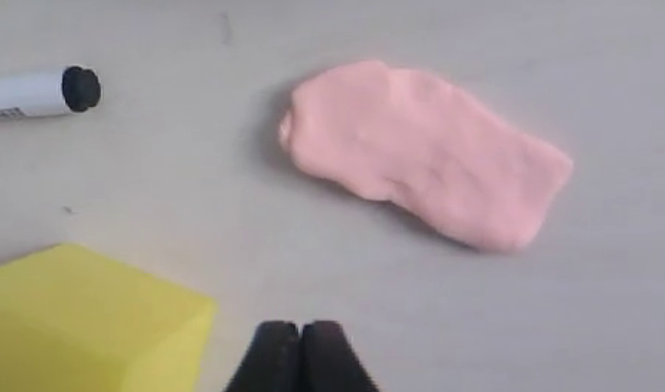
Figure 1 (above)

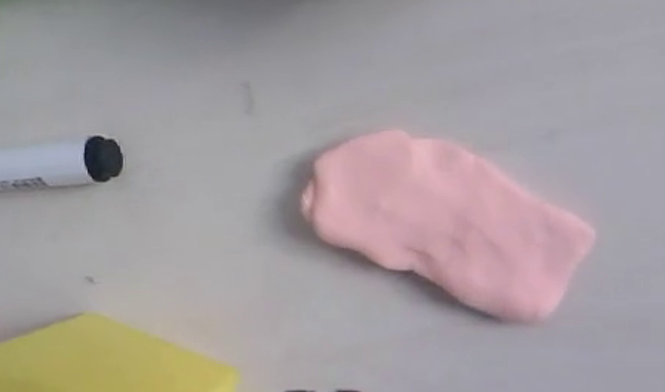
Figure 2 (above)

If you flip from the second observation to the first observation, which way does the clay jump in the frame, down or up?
up

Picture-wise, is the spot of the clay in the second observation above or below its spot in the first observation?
below

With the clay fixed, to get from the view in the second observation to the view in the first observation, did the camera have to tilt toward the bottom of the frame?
yes

